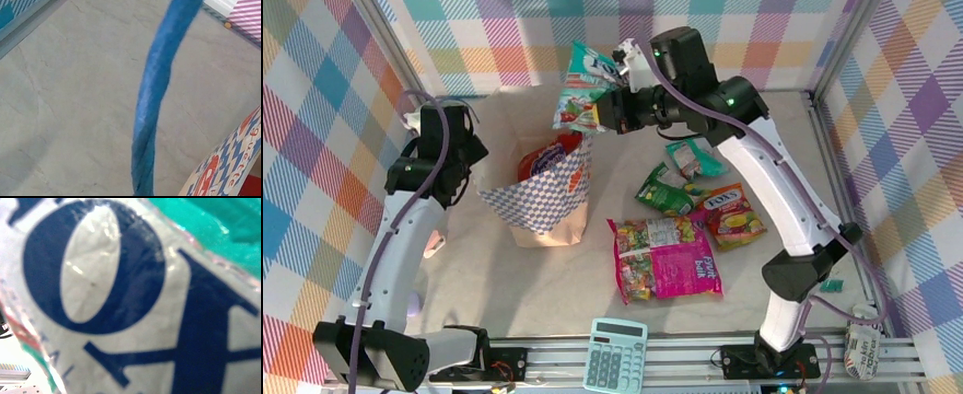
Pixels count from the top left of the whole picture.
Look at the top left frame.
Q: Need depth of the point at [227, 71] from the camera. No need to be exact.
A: 0.48 metres
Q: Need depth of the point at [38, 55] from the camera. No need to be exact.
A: 0.43 metres
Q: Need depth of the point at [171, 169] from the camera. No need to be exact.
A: 0.39 metres
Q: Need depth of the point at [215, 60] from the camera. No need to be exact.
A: 0.48 metres
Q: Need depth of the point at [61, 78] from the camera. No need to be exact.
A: 0.42 metres
